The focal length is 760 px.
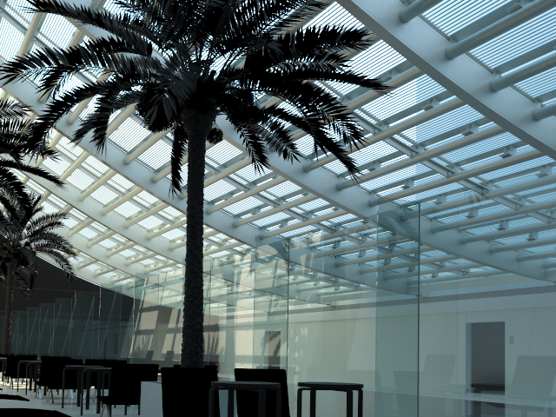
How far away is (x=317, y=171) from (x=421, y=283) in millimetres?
10405

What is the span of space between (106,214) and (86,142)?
6517mm

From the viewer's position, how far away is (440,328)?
24.1ft

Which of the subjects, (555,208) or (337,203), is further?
(337,203)

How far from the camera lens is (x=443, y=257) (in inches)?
293

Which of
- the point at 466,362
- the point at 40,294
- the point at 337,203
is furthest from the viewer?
the point at 40,294

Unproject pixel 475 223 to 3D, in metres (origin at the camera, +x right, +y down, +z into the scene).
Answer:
(1.82, 0.15, 7.10)

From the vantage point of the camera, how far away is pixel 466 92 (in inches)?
482

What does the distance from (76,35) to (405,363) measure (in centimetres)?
1236

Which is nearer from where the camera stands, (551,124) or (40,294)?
(551,124)

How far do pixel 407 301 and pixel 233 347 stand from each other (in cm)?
468

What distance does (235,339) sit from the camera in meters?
11.6

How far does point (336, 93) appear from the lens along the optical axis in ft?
49.2

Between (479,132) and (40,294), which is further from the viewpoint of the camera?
(40,294)

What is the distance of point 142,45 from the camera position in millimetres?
10207

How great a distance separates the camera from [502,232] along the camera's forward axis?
22.2ft

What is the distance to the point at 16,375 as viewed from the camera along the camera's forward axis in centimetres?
1981

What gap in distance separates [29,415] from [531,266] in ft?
14.7

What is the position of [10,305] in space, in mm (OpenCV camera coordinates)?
(-9704, 3495, 26920)

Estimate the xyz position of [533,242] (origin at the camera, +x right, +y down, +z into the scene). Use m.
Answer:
(2.13, 0.30, 6.43)

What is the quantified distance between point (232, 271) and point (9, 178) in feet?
17.5

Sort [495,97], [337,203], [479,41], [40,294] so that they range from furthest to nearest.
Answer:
[40,294] > [337,203] > [495,97] > [479,41]

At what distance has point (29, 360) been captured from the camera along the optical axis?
18.3 m
